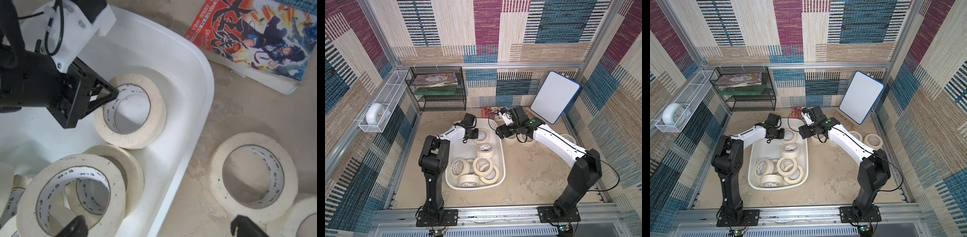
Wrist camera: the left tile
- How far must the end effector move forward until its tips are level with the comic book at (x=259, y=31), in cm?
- about 28.3 centimetres
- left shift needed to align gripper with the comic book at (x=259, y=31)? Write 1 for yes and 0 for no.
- 0
